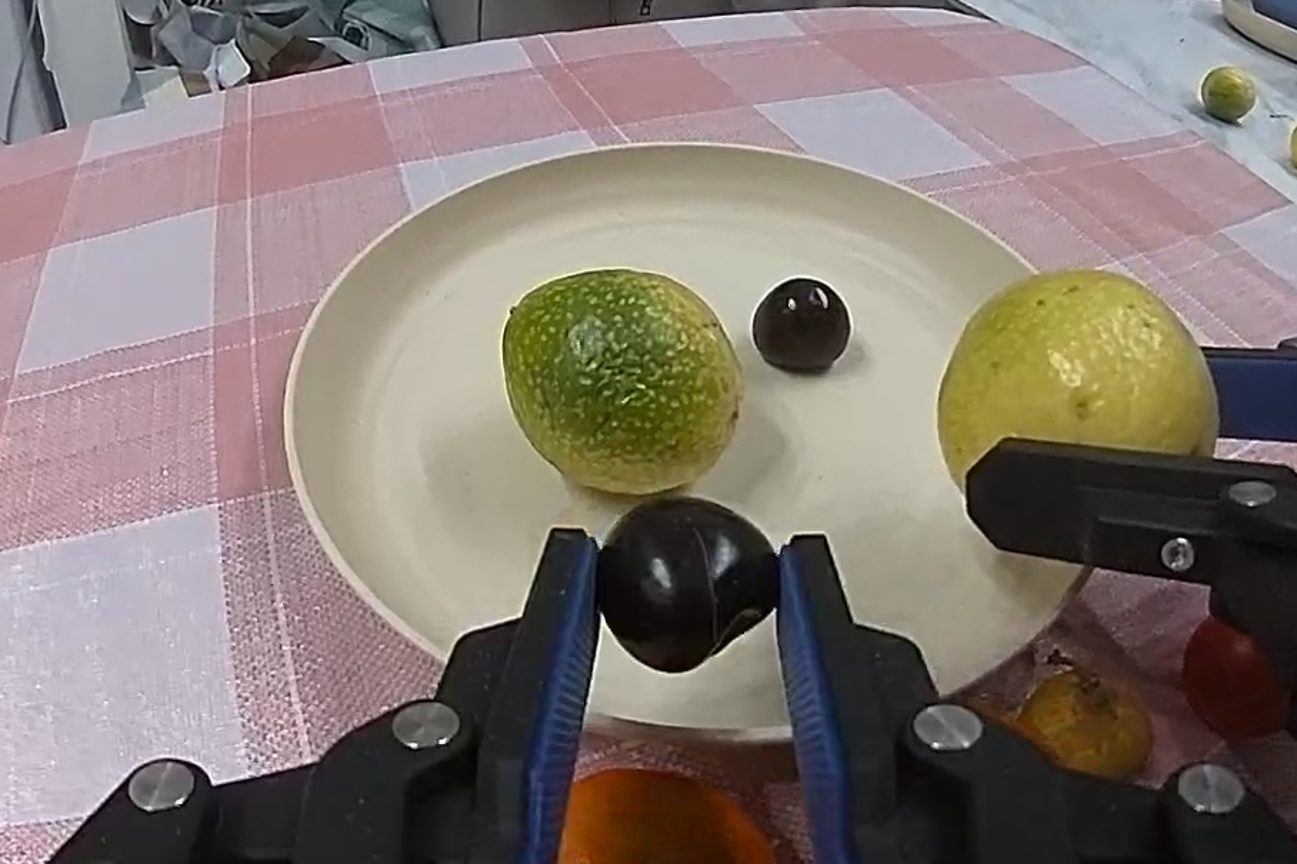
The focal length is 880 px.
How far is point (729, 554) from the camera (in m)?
0.12
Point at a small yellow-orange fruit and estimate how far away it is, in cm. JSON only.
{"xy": [1083, 721], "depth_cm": 13.6}
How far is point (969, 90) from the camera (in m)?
0.42
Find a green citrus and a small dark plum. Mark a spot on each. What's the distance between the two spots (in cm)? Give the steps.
Green citrus: pixel (622, 382), depth ≈ 17.5 cm
Small dark plum: pixel (800, 324), depth ≈ 23.0 cm
Difference in the image plane ≈ 4.4 cm
Depth difference = 23.0 - 17.5 = 5.5 cm
Distance = √(difference in the image plane² + depth difference²) = √(4.4² + 5.5²) = 7.0 cm
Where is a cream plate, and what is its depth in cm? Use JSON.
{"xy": [426, 350], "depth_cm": 23.2}
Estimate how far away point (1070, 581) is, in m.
0.16
